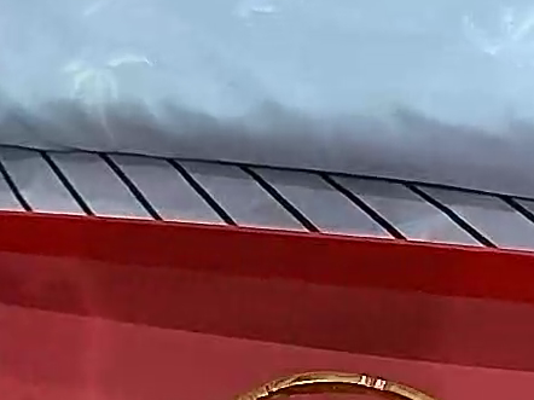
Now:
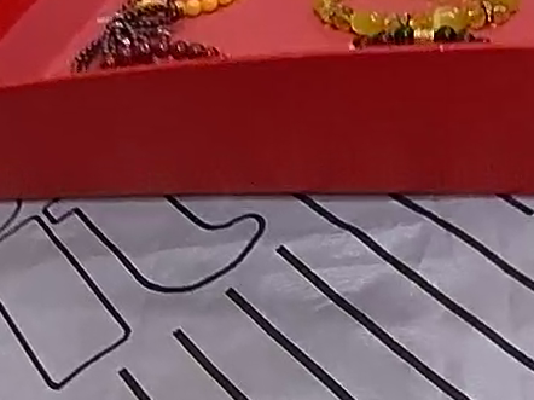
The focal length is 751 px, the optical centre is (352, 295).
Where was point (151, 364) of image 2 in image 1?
out of view
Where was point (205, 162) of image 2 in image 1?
out of view
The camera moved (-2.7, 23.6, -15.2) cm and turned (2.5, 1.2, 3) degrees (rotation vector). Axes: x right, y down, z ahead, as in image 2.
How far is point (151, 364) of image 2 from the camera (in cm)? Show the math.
In image 1: out of view, so can't triangulate
Depth ≈ 19.4 cm
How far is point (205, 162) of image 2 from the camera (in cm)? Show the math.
In image 1: out of view, so can't triangulate
Depth ≈ 21.8 cm
